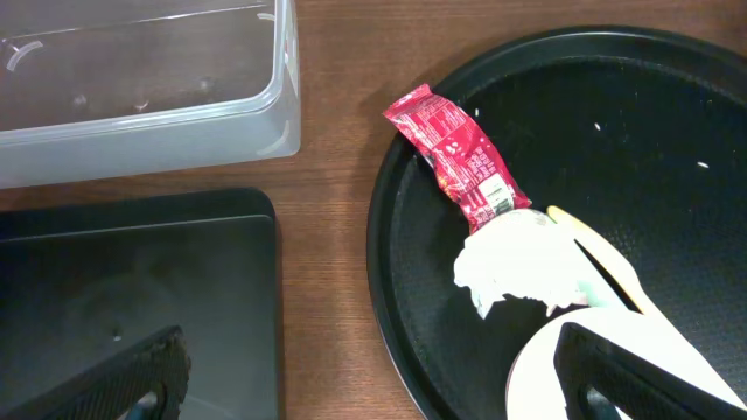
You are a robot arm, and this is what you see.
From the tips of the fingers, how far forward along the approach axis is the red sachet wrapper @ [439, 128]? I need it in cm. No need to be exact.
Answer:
roughly 20cm
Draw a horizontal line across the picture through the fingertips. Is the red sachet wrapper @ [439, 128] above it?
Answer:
yes
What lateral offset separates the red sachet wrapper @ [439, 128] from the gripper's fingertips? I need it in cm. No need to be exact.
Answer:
5cm to the right
